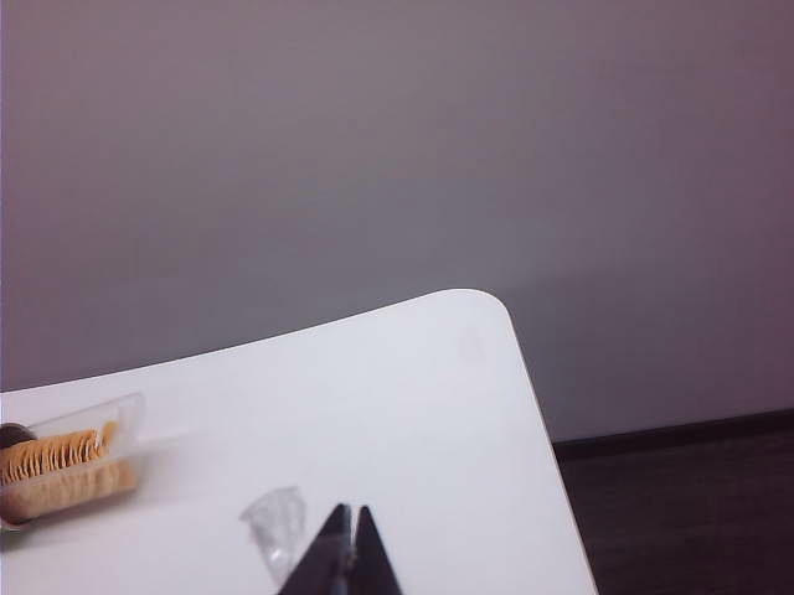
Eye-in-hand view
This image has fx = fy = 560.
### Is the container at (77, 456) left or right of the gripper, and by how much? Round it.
21 centimetres to the left.

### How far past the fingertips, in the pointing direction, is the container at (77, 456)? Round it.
20 centimetres.

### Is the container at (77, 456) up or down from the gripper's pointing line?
Down.

